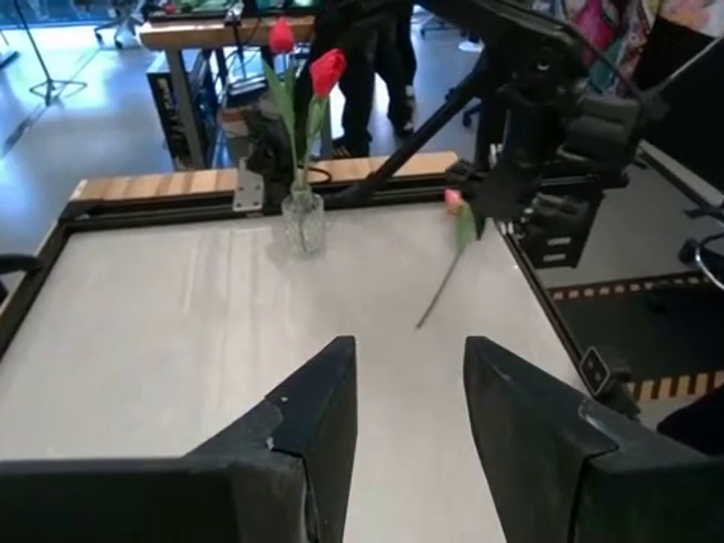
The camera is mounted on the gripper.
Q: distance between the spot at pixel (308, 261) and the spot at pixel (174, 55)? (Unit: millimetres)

They're about 1474 millimetres apart.

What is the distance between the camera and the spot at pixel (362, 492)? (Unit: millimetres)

It's roughly 483 millimetres from the lens.

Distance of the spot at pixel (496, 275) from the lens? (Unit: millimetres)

Estimated at 727 millimetres.

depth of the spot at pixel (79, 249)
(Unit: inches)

The depth is 31.2 inches.

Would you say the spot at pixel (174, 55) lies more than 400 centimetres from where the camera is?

no

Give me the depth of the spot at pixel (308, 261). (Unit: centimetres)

I'd say 76.0 centimetres.

